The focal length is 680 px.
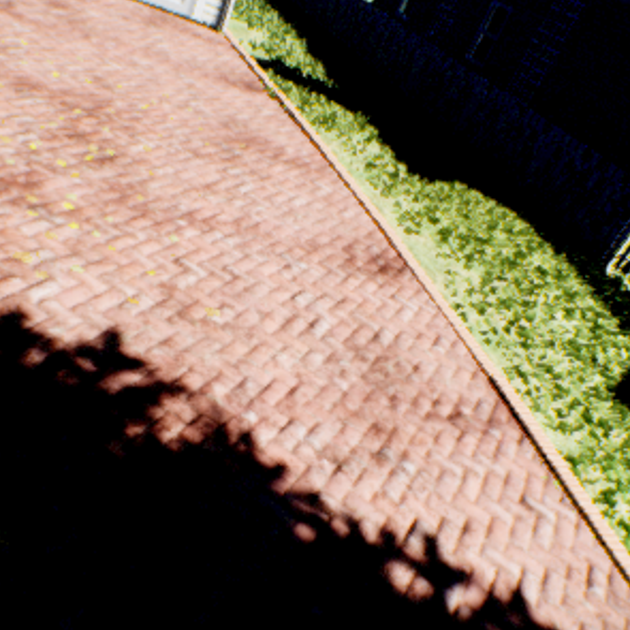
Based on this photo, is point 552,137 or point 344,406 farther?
point 552,137

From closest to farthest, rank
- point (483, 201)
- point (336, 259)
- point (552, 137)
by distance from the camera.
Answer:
point (336, 259) < point (483, 201) < point (552, 137)

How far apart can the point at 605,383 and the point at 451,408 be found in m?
2.80

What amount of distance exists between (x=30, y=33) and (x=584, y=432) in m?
8.96

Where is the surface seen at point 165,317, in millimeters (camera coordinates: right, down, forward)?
(-1230, 33, 5540)

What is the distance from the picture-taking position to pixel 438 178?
11641mm

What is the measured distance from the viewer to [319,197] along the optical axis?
358 inches

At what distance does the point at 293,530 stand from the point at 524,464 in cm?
266

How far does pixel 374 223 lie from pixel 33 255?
192 inches

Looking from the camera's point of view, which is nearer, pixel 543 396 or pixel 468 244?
pixel 543 396

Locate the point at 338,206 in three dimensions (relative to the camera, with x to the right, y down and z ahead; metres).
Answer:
(0.29, -1.39, 9.14)

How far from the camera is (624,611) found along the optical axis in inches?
204

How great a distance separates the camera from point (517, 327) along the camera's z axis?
8.39 meters

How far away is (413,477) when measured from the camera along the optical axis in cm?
533

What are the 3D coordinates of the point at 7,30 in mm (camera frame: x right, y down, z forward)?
(-4241, -3870, 9446)

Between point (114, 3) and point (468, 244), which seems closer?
point (468, 244)

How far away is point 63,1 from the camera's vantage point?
11.9 m

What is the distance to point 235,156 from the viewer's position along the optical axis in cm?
904

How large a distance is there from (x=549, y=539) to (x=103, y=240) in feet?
14.8

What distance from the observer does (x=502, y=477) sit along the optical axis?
5845 millimetres

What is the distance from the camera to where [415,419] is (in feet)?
19.5

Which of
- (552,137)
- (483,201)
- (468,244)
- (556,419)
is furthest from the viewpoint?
(552,137)

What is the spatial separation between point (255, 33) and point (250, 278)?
11.0m
